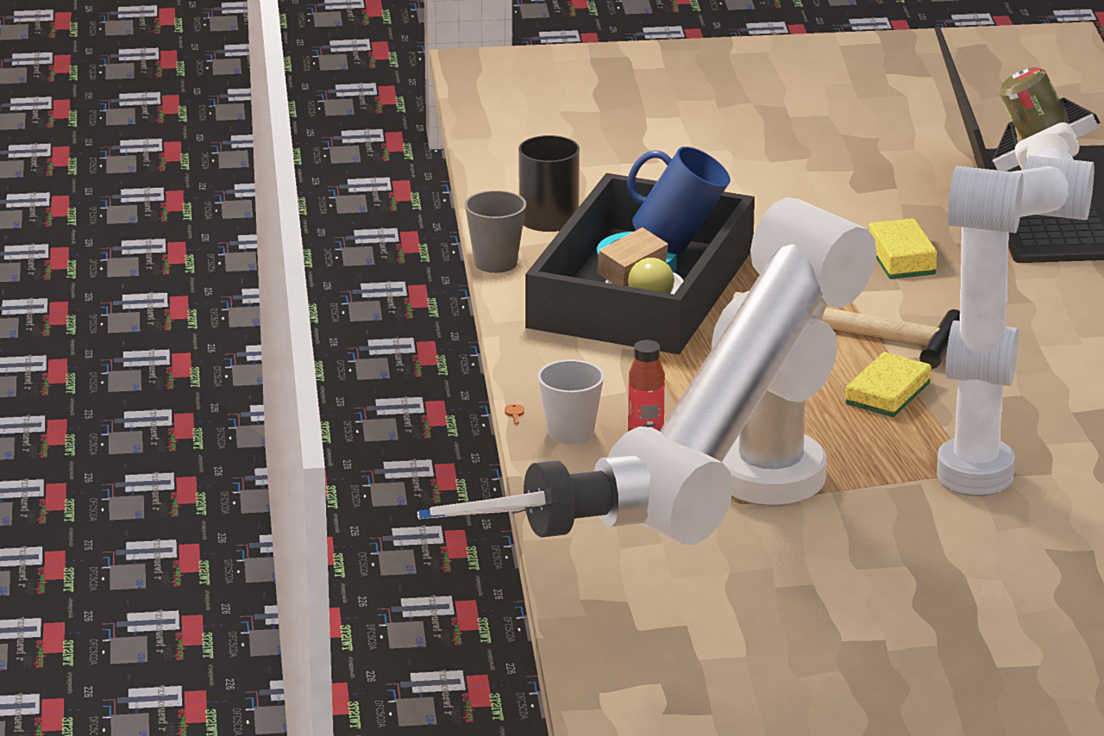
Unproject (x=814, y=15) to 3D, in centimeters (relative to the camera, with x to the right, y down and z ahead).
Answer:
(48.3, -64.9, 734.2)

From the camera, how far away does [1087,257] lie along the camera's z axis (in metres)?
5.075

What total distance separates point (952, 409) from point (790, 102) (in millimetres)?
869

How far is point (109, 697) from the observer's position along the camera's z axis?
5366 mm

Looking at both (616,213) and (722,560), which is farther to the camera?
(616,213)

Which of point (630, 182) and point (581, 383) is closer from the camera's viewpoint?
point (581, 383)

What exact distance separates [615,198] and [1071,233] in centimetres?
58.6

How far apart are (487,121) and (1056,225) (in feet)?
2.660

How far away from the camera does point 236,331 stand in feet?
20.577

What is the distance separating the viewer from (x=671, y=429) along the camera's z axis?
4286 millimetres

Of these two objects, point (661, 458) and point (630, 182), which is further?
point (630, 182)

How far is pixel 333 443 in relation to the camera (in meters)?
5.964

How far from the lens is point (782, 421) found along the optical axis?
452.2cm

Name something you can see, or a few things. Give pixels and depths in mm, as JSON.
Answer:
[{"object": "jar", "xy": [1031, 102], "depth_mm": 4744}, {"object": "bottle", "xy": [646, 387], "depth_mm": 4636}]

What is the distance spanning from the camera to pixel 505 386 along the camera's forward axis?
4.793 meters

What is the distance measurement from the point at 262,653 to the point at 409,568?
29.4 cm

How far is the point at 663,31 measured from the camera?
7278 mm

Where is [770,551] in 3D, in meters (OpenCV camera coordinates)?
(0.244, 0.205, 4.462)
